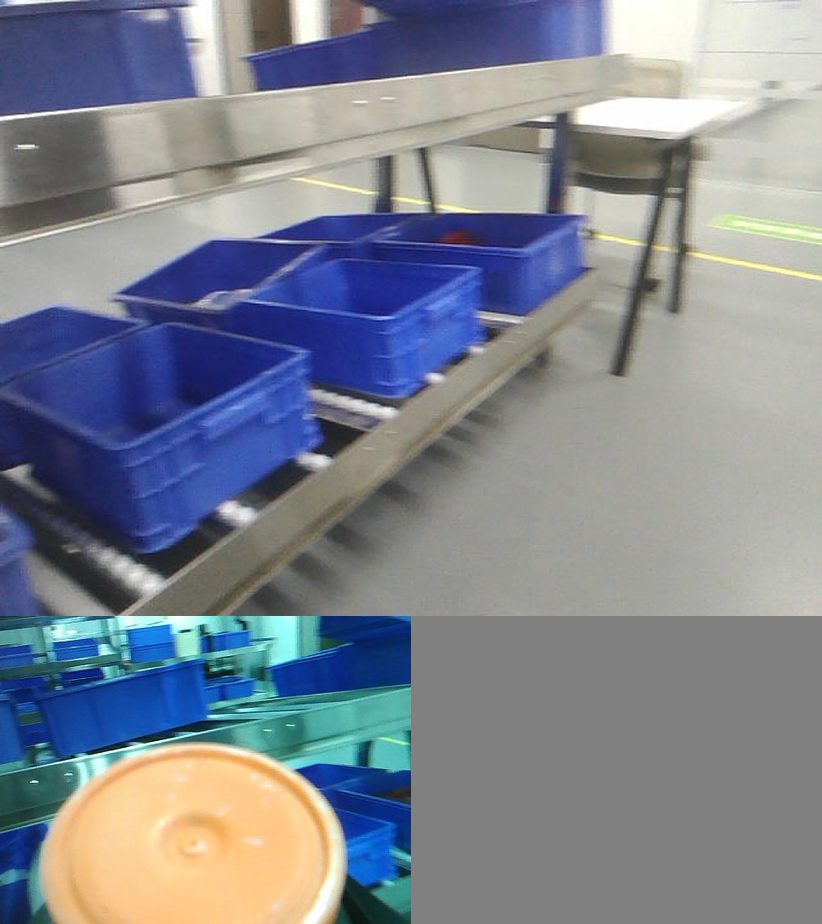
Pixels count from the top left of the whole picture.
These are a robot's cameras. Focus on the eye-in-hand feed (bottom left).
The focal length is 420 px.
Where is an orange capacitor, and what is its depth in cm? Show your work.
Position in the image: (194, 862)
Edge pixels: (40, 869), (345, 869)
Span in the image = 345 - 40 = 305 px
Real span ≈ 5.7 cm
Depth = focal length · real span / span in the image = 420 · 5.7 / 305 = 7.8 cm
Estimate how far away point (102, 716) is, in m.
1.063
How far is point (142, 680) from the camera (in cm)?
106.9
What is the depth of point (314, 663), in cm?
150.6
